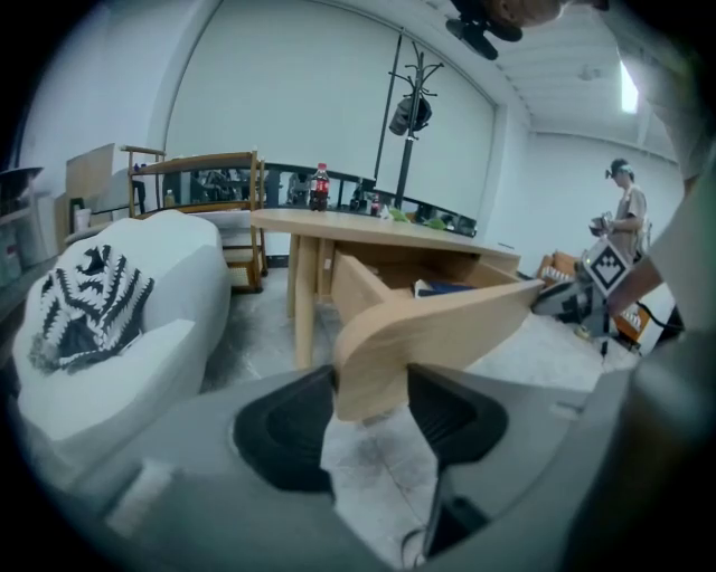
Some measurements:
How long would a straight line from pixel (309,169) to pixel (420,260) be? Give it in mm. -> 1217 millimetres.
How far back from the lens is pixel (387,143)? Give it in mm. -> 1230 millimetres.
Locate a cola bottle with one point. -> (320,189)
